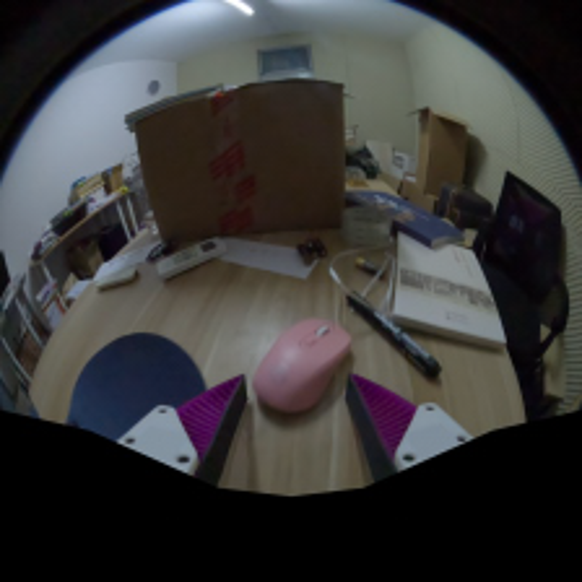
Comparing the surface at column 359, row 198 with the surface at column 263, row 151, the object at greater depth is the surface at column 359, row 198.
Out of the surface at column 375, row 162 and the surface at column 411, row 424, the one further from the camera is the surface at column 375, row 162.
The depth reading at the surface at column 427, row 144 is 136.6 centimeters.
